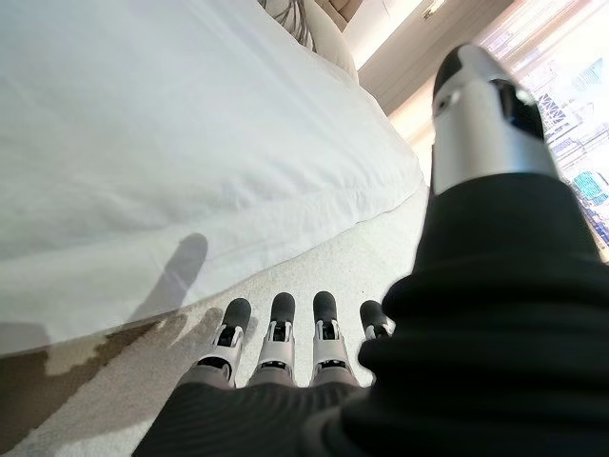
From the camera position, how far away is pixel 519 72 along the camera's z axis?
2.04 m

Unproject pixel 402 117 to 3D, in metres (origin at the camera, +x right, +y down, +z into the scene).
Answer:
(0.912, -1.001, 2.545)

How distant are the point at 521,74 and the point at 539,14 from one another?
382mm

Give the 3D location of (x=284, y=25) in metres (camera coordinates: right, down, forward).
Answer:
(-0.039, -0.635, 0.900)

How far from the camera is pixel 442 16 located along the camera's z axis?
204.4 centimetres

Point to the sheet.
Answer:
[362,256]

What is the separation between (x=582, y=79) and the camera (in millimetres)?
1861

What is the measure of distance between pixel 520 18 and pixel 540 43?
0.23 metres

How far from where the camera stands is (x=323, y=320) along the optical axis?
0.418 ft

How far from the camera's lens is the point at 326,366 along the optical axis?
97 millimetres

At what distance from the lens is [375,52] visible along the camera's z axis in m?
2.18

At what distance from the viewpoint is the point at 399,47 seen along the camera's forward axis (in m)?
2.17

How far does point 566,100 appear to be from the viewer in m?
1.90
